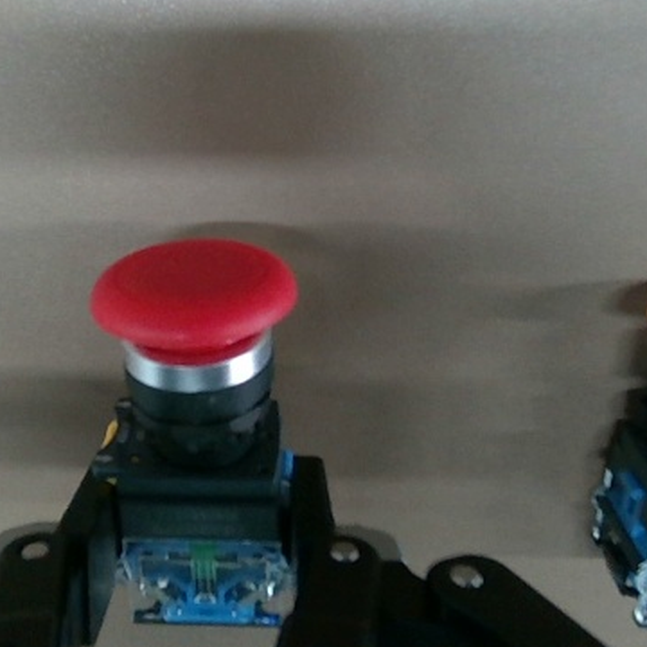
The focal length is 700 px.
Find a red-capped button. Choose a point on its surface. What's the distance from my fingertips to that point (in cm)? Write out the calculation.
Where the fingertips would meet: at (212, 498), depth ≈ 16.4 cm
Red-capped button: at (191, 301), depth ≈ 13.1 cm
Ahead = object depth - fingertip depth = 13.1 - 16.4 = -3.3 cm
Right of the fingertips ≈ -0.2 cm
Down from the fingertips ≈ -4.9 cm
Straight-line distance = √(ahead² + right² + down²) = √((-3.3)² + (-0.2)² + (-4.9)²) = 5.9 cm
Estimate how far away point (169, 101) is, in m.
0.162
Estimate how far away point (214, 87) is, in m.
0.161
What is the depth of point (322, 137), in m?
0.163
